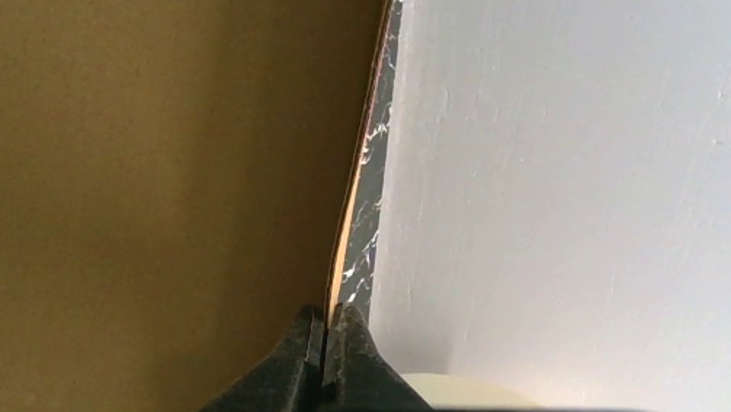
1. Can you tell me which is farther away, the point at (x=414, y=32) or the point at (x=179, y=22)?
point at (x=414, y=32)
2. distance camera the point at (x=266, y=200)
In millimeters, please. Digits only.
150
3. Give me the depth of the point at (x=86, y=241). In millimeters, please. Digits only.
149
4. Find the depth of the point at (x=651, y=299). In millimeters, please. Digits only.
605
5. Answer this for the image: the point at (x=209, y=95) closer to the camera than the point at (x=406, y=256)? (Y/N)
Y
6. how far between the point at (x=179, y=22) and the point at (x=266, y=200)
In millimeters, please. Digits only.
47
